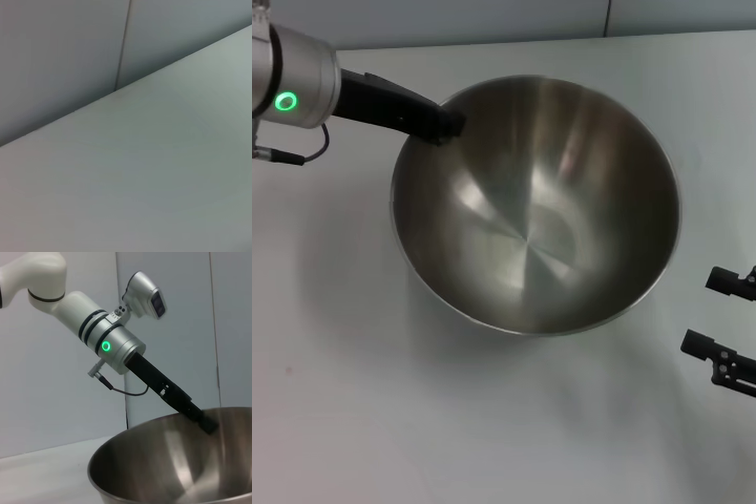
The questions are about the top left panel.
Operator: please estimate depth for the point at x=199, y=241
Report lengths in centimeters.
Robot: 35.3cm
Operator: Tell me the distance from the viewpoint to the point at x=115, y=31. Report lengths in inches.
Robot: 16.7in
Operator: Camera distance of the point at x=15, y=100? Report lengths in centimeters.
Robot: 39.0cm
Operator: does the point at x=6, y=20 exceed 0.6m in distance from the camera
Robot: nope
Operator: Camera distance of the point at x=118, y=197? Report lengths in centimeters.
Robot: 37.4cm
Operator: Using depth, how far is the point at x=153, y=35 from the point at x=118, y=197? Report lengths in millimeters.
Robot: 181mm
